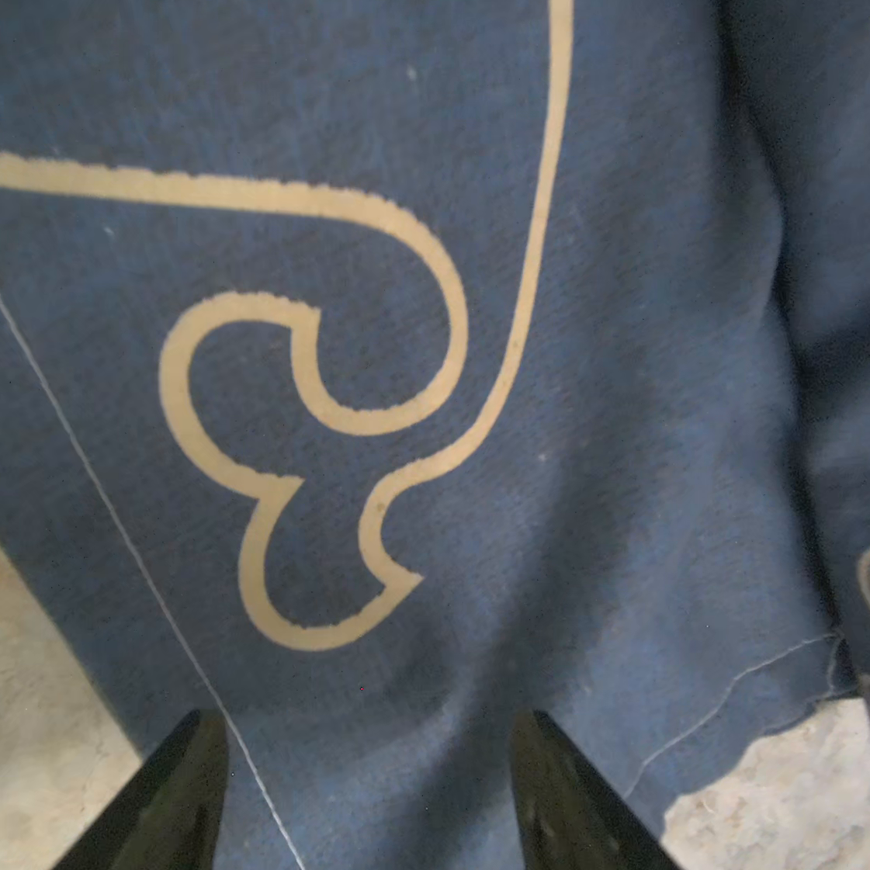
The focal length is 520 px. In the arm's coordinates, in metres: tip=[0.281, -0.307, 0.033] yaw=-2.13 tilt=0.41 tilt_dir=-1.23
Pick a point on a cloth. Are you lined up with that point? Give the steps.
Cloth: pixel (487, 331)
Where the gripper would land: (360, 660)
Gap right in the image ≈ 0.024 m
Gap up in the image ≈ 0.065 m
Image right, in the arm's axes = (cos(yaw), sin(yaw)) = (cos(-2.13), sin(-2.13)) = (-0.531, -0.848)
Image up, in the arm's axes = (-sin(yaw), cos(yaw)) = (0.848, -0.531)
Move = gap right × image right + gap up × image up = 0.024 × (-0.531, -0.848) + 0.065 × (0.848, -0.531) = (0.042, -0.055) m
Goal = tip + move = (0.281, -0.307) + (0.042, -0.055) = (0.323, -0.362) m
Distance to move = √(0.042² + (-0.055)²) = 0.069 m
Lined up (within 0.02 m)? 0.069 ≥ 0.02, so no
